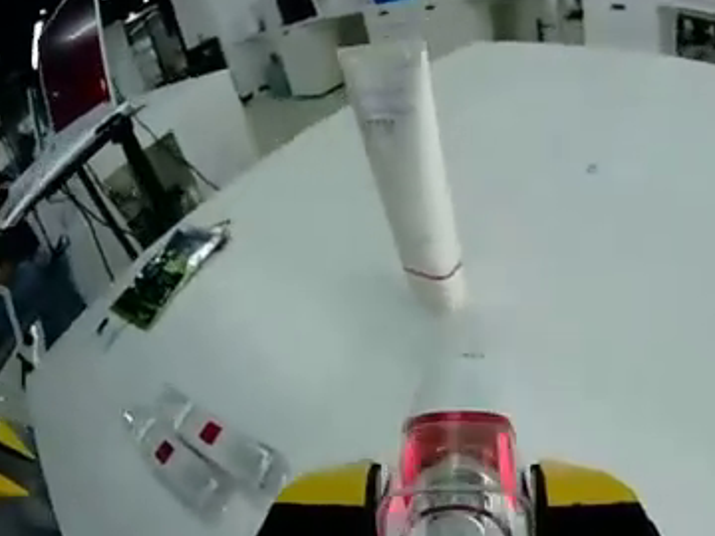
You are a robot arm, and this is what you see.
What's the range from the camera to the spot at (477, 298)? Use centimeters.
Along the camera's viewing axis, the spot at (477, 298) is 29.3 cm out.
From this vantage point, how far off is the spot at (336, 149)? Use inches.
From where the picture was taken, the spot at (336, 149) is about 23.0 in away.
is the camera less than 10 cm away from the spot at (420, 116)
no
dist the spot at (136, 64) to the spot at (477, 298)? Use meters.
The estimated distance from the spot at (477, 298) to the spot at (136, 64) is 5.557 m.
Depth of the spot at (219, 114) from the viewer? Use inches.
The spot at (219, 114) is at a depth of 75.2 in.
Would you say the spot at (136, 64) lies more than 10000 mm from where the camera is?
no
